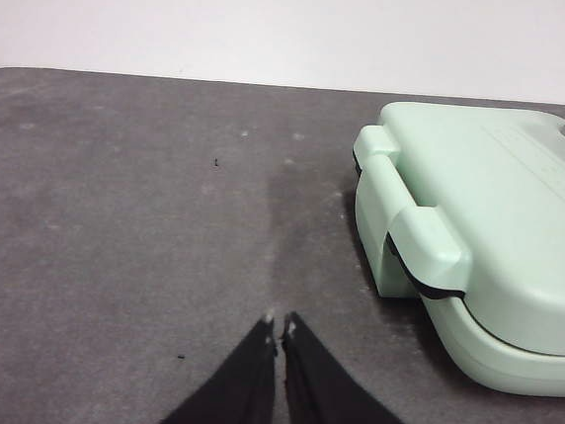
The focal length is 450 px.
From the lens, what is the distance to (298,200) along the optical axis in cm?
41.1

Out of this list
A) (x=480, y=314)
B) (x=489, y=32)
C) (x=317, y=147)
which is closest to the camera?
(x=480, y=314)

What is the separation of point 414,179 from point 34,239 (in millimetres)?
274

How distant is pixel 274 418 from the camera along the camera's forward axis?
228 millimetres

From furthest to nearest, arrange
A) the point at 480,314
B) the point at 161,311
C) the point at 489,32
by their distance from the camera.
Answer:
the point at 489,32 > the point at 161,311 > the point at 480,314

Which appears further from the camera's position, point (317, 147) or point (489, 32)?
point (489, 32)

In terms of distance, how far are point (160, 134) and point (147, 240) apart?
20.0cm

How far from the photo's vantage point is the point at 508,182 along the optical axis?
27.5cm

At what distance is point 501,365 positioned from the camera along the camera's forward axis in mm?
211

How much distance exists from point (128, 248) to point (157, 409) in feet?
0.448

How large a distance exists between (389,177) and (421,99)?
0.456 meters

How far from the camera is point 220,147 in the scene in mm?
490

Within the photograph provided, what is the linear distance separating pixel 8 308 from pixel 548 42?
78.3 cm

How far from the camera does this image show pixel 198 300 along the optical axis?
11.47 inches

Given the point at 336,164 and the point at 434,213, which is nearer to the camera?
the point at 434,213

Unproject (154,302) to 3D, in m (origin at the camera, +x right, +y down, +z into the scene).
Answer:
(-0.082, 0.058, 0.286)

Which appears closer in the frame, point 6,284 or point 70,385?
point 70,385

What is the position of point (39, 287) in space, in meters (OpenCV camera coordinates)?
(-0.157, 0.049, 0.289)

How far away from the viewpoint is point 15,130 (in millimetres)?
479

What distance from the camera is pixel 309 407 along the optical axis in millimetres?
79

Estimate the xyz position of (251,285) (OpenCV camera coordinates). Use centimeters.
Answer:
(-2.1, 5.1, 30.8)

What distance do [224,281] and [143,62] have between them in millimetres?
478

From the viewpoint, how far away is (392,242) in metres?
0.265
